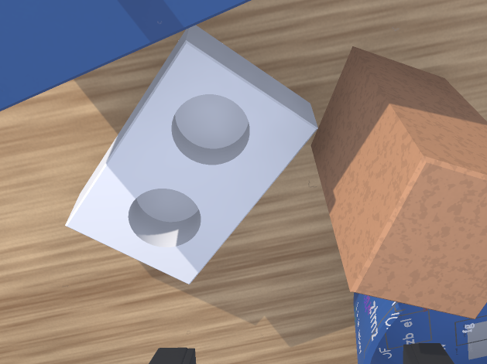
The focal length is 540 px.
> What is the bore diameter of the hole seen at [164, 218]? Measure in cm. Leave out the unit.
2.2
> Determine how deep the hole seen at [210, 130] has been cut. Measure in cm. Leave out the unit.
1.0
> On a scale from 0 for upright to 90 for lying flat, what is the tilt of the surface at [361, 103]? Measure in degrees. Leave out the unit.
0
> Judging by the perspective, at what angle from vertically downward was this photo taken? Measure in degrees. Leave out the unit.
30
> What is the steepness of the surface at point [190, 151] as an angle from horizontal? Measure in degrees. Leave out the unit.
90
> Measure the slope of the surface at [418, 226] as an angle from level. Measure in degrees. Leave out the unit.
0
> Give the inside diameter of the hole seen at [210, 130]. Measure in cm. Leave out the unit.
2.2
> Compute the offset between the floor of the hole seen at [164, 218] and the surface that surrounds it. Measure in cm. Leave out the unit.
1.4
